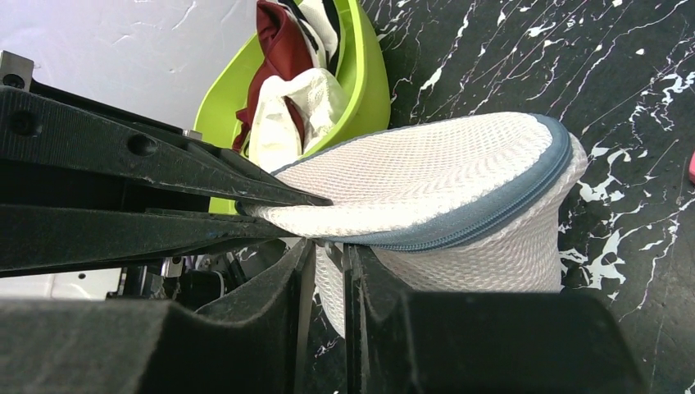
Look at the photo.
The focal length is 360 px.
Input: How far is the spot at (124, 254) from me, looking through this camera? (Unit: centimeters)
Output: About 13.2 cm
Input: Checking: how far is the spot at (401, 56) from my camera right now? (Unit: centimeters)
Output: About 40.7 cm
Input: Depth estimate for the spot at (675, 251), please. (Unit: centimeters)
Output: About 20.2 cm
